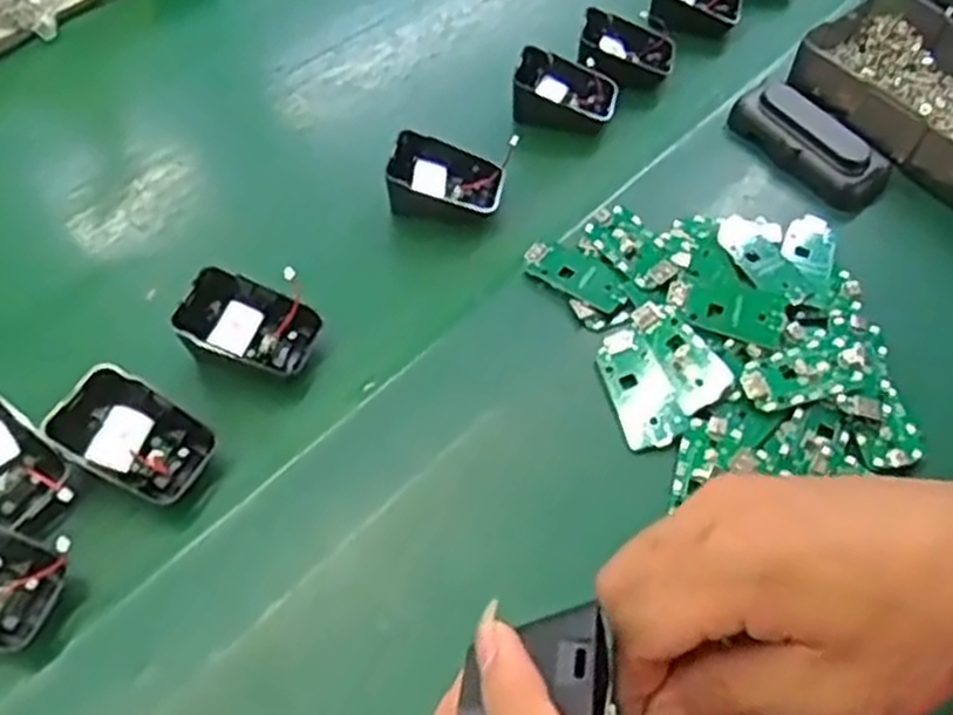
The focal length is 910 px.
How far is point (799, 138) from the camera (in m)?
0.580
